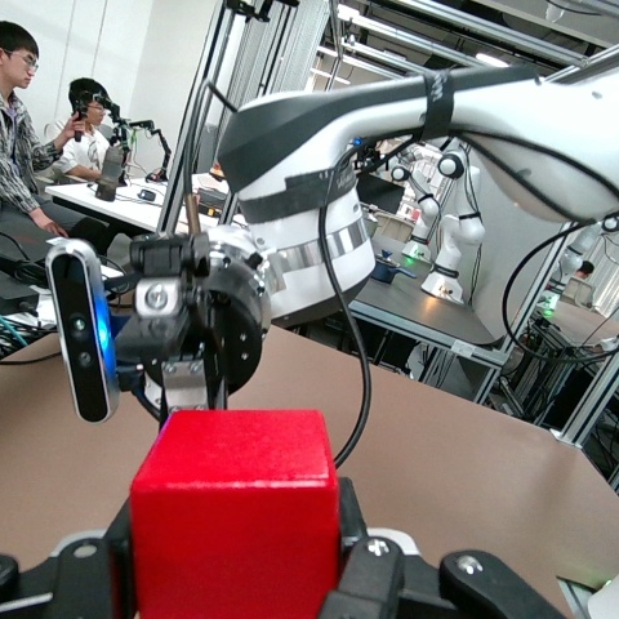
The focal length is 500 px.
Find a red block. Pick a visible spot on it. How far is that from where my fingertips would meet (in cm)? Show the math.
Where the fingertips would meet: pixel (243, 503), depth ~ 16.4 cm
Red block: pixel (235, 490), depth ~ 11.2 cm
Ahead = object depth - fingertip depth = 11.2 - 16.4 = -5.2 cm
Right of the fingertips ~ 0.1 cm
Down from the fingertips ~ -2.3 cm
Total distance = sqrt(ahead**2 + right**2 + down**2) = sqrt((-5.2)**2 + 0.1**2 + (-2.3)**2) = 5.7 cm
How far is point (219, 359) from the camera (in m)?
0.35
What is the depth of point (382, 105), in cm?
38.2
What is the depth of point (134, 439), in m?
0.74
